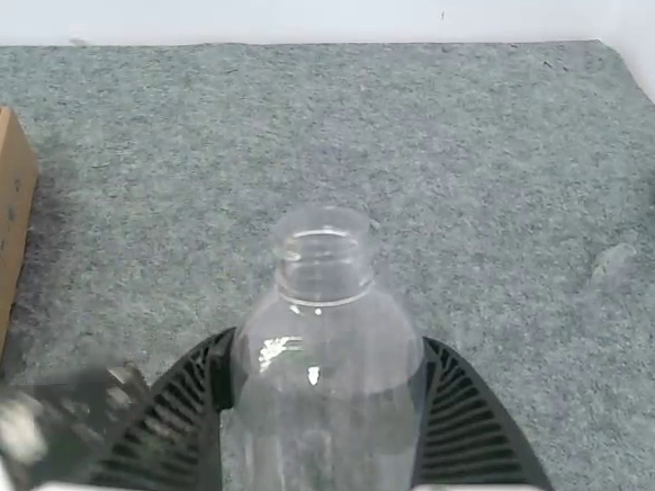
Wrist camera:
The distance between the lens and the spot at (449,210) is 0.373 meters.
The spot at (541,395) and the spot at (599,82) differ in depth, and the closer of them is the spot at (541,395).
From the lens, the spot at (619,377) is about 0.307 meters away.
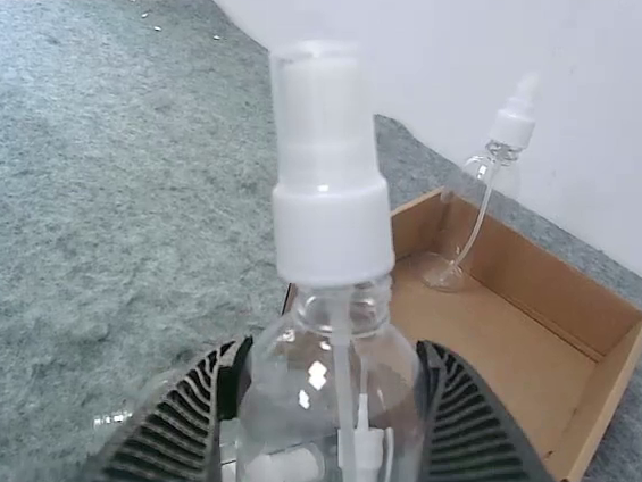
The distance between the lens and the spot at (417,293) is 0.339 meters.
The spot at (384,227) and the spot at (535,345) differ in depth, and the closer of them is the spot at (384,227).
From the lens, the spot at (613,296) is about 0.305 meters away.
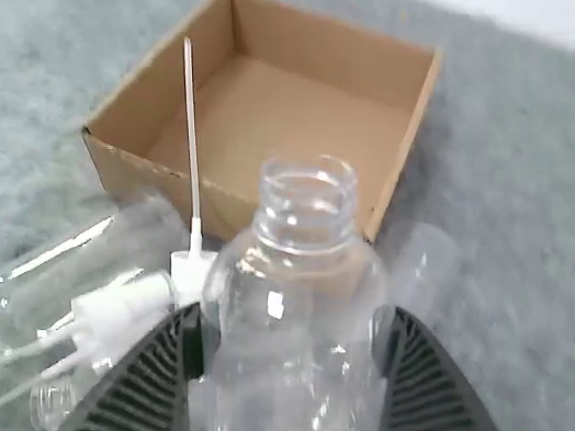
The distance between the lens and the box at (270,103) is 0.343 meters.
The spot at (437,18) and the spot at (539,99) differ in depth, and the closer of them is the spot at (539,99).
From the lens, the spot at (86,406) is about 0.088 meters away.
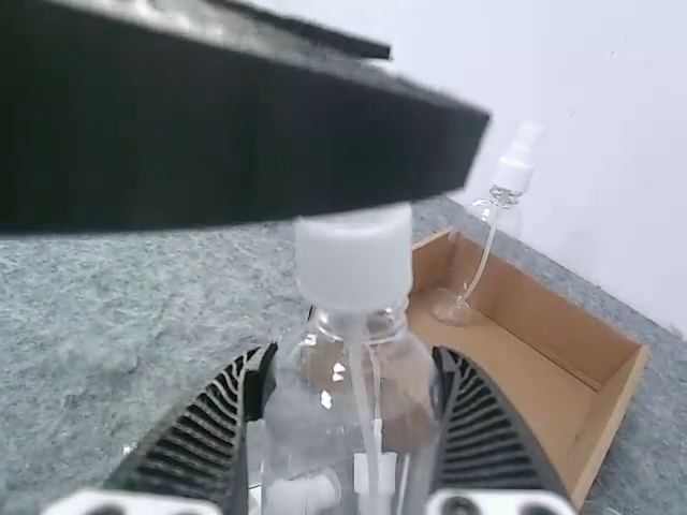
The distance between the lens and the spot at (668,488) is 0.286 meters.
The spot at (616,235) and the spot at (121,245) differ in depth, and the closer of them is the spot at (121,245).
From the lens, the spot at (15,135) is about 0.032 meters away.
